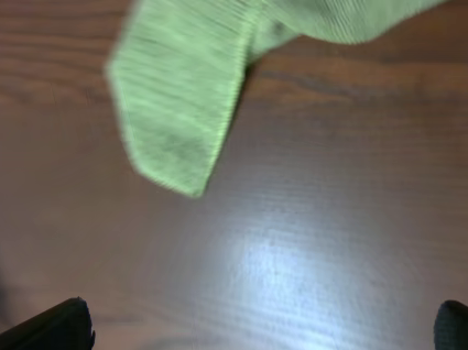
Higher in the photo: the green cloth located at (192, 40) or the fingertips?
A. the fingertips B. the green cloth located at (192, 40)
B. the green cloth located at (192, 40)

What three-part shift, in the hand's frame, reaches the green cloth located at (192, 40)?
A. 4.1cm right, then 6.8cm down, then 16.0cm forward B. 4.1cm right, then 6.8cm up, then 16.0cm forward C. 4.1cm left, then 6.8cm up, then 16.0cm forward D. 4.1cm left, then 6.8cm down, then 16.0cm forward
C. 4.1cm left, then 6.8cm up, then 16.0cm forward

